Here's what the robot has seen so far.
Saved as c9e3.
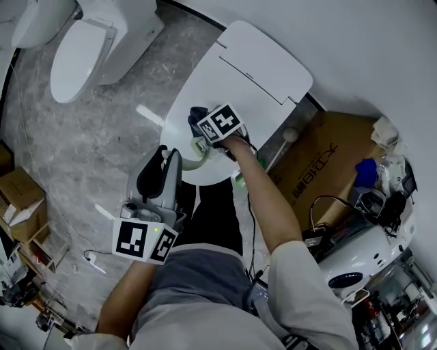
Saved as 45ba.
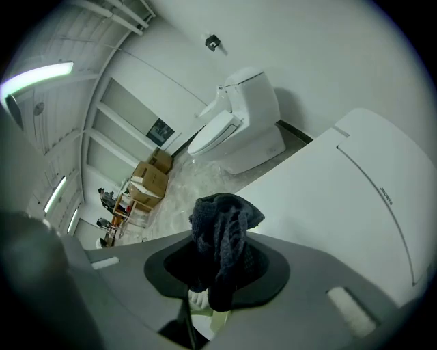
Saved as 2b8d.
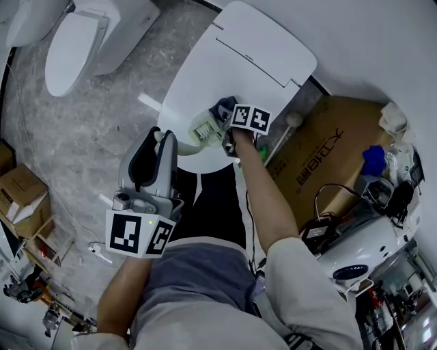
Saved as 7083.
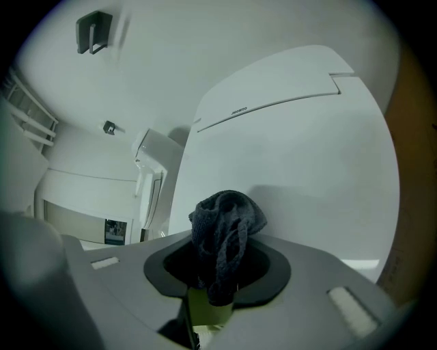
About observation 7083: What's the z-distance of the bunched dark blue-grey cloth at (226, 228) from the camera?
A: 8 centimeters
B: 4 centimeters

A: 8 centimeters

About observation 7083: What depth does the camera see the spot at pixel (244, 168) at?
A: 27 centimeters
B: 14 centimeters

B: 14 centimeters

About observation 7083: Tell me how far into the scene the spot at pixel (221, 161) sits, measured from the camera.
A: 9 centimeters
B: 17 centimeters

B: 17 centimeters

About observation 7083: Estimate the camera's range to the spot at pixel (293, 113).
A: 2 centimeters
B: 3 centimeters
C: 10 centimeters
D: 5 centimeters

C: 10 centimeters

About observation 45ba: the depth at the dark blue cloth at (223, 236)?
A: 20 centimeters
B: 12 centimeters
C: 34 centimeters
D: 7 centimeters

D: 7 centimeters

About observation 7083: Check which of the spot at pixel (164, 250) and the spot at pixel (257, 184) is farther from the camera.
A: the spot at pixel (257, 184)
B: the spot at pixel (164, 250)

A: the spot at pixel (257, 184)

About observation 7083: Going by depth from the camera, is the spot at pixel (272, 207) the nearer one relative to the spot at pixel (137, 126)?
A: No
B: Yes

B: Yes

